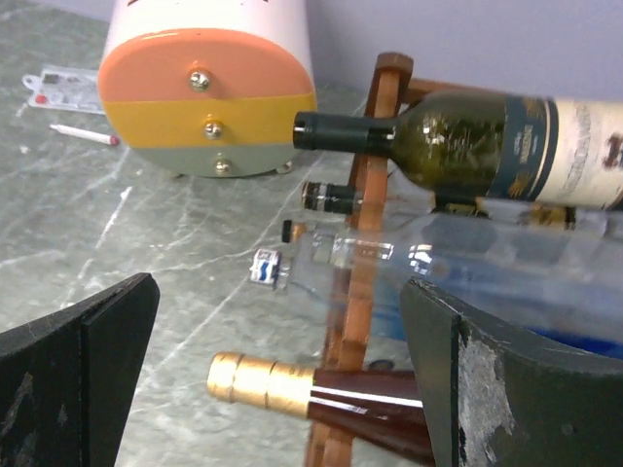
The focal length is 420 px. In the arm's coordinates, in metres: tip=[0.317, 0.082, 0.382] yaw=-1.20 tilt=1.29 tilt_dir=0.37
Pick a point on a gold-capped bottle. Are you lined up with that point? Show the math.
Gold-capped bottle: pixel (263, 381)
Going straight down, the gripper lands at: (288, 378)
Error right in the picture ≈ -0.012 m
Error up in the picture ≈ -0.024 m
Picture right, in the arm's axes = (cos(yaw), sin(yaw)) = (cos(-1.20), sin(-1.20)) = (0.362, -0.932)
Picture up, in the arm's axes = (-sin(yaw), cos(yaw)) = (0.932, 0.362)
Move = error right * picture right + error up * picture up = -0.012 * (0.362, -0.932) + (-0.024) * (0.932, 0.362) = (-0.027, 0.002) m
Target = tip + move = (0.317, 0.082) + (-0.027, 0.002) = (0.290, 0.084) m
Length of the move = sqrt((-0.027)^2 + 0.002^2) = 0.027 m
Lined up (within 0.02 m)? 0.027 >= 0.02, so no
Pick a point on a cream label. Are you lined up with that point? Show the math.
Cream label: pixel (592, 154)
Going straight down, the gripper lands at: (288, 378)
Error right in the picture ≈ 0.191 m
Error up in the picture ≈ 0.106 m
Picture right, in the arm's axes = (cos(yaw), sin(yaw)) = (cos(-1.20), sin(-1.20)) = (0.362, -0.932)
Picture up, in the arm's axes = (-sin(yaw), cos(yaw)) = (0.932, 0.362)
Move = error right * picture right + error up * picture up = 0.191 * (0.362, -0.932) + 0.106 * (0.932, 0.362) = (0.168, -0.140) m
Target = tip + move = (0.317, 0.082) + (0.168, -0.140) = (0.485, -0.058) m
Length of the move = sqrt(0.168^2 + (-0.140)^2) = 0.219 m
Lined up (within 0.02 m)? 0.219 >= 0.02, so no
